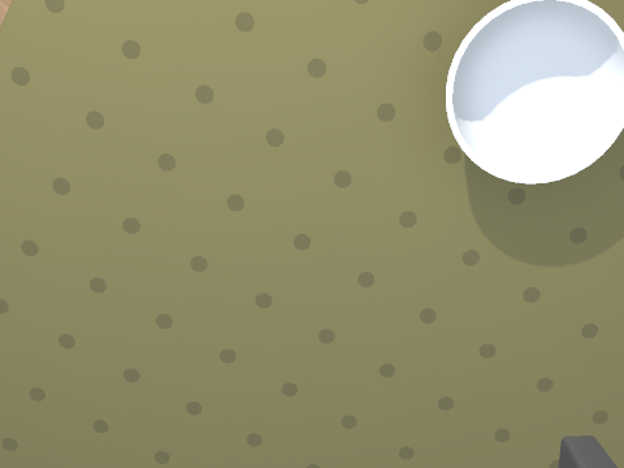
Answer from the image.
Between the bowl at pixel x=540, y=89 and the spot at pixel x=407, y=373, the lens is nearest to the bowl at pixel x=540, y=89.
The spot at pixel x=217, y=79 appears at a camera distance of 31.6 centimetres.
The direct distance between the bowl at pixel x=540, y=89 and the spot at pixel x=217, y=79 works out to 14.7 centimetres.
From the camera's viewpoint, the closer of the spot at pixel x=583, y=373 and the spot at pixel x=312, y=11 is the spot at pixel x=312, y=11.
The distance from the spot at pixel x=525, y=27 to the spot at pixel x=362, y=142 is 8.8 centimetres.
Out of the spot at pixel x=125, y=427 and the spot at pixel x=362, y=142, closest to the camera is the spot at pixel x=362, y=142.
